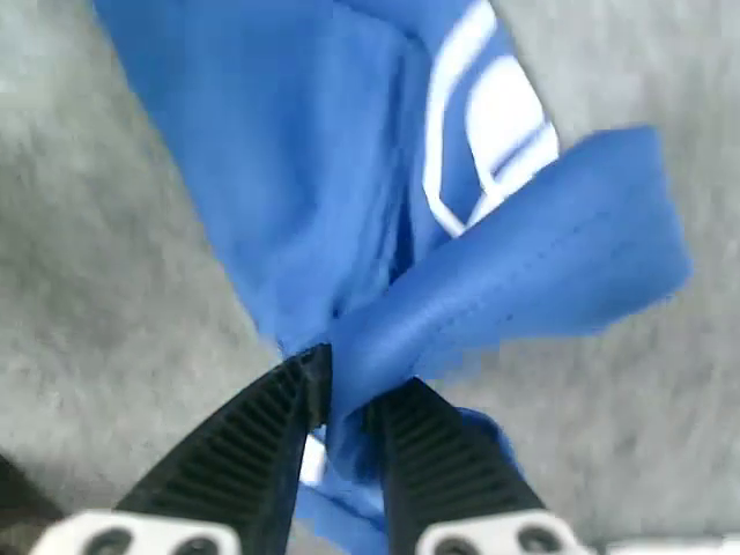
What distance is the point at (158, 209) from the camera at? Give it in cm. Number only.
20.6

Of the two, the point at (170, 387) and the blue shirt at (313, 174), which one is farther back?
point at (170, 387)

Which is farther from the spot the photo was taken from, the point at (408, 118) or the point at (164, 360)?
point at (164, 360)

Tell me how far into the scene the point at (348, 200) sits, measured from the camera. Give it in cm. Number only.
20.2

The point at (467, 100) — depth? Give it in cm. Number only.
18.8

